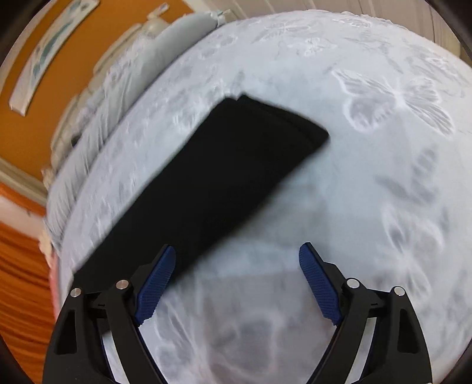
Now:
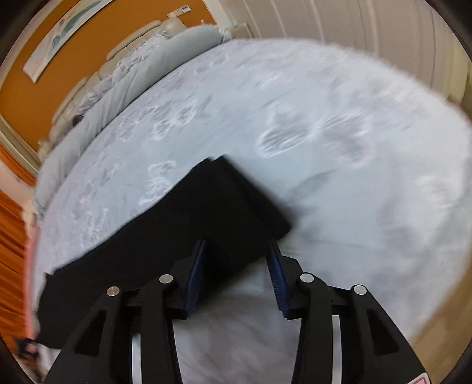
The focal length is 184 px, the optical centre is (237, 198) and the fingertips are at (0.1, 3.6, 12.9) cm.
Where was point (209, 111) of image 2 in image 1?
[251, 86]
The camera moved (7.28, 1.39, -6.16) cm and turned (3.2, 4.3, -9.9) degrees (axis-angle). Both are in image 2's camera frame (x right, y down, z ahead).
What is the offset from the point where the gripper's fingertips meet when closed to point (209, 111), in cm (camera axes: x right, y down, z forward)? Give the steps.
In image 1: (251, 86)
Lens distortion: too large to triangulate
Depth by eye ≈ 28.3 cm
Right of the camera ≈ -4.7 cm
Down from the camera ≈ -14.8 cm
From the fingertips = (right, down, depth) − fingertips = (-4.7, -14.8, 28.3) − (0.1, 3.6, 12.9) = (-4.8, -18.4, 15.4) cm
Between the fingers? no
